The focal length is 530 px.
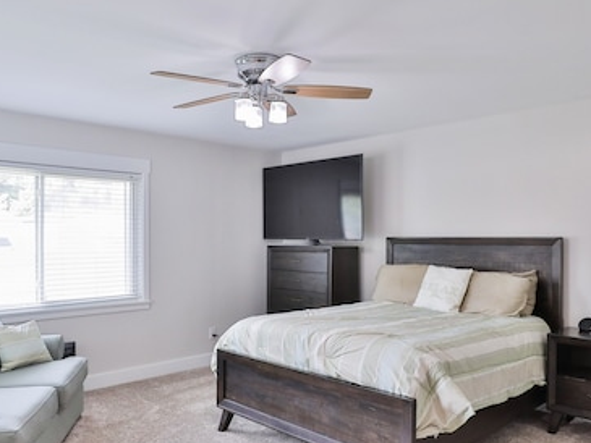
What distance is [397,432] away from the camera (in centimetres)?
265

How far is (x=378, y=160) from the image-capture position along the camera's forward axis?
5262 mm

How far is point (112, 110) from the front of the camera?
162 inches

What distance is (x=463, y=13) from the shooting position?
2.40m

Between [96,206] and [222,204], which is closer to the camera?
[96,206]

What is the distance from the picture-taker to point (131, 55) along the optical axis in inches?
113

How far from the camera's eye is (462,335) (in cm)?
320

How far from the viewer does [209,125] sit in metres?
4.67

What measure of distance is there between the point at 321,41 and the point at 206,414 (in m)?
2.80

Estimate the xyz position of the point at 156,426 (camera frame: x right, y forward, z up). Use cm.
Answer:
(-99, 366, -145)

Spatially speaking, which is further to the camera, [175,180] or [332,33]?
[175,180]

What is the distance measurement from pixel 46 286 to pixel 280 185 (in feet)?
8.38

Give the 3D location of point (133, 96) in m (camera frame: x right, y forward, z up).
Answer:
(-1.16, 3.71, 0.89)

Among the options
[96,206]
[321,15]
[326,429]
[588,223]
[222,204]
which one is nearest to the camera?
[321,15]

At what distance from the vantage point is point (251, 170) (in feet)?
19.5

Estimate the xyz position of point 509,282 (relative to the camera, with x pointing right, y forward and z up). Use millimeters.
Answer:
(1611, 4049, -462)

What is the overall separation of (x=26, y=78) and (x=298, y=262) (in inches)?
119

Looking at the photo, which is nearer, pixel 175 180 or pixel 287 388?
pixel 287 388

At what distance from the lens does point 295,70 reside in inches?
95.4

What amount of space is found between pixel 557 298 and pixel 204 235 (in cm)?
330

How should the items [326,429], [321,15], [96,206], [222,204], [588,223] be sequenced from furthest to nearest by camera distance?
[222,204]
[96,206]
[588,223]
[326,429]
[321,15]

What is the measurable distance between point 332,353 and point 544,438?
1.68 m

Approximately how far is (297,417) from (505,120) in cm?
293
